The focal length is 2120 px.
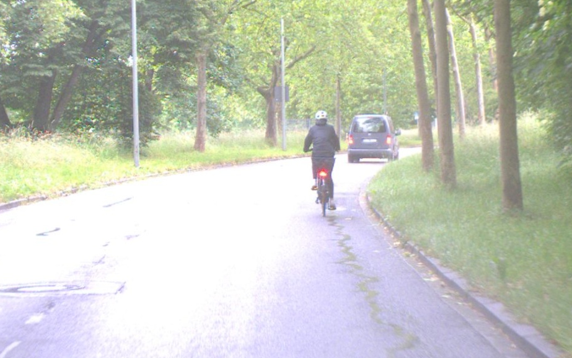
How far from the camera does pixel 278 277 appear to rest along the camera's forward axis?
70.4 ft

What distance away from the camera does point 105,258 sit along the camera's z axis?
81.6 feet

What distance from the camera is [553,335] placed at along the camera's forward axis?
1449 centimetres

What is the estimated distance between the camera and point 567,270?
18.8 meters

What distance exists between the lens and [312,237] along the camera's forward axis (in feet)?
95.4

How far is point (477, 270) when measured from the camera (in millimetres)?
20259

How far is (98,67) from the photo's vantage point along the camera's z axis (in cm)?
7952

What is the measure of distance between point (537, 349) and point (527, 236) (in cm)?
848

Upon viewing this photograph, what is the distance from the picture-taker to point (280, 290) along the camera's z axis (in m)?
19.6

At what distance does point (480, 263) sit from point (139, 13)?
57010mm

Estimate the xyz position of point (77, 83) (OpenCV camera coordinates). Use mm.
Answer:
(-7828, -3563, 79683)

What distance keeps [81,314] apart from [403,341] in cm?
336

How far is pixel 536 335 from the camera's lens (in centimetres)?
1506

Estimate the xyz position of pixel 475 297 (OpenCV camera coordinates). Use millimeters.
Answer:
(1676, 1042, 18832)

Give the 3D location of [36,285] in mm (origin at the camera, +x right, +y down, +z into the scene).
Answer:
(-2411, 1017, 20536)

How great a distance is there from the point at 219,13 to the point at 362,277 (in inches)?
2218
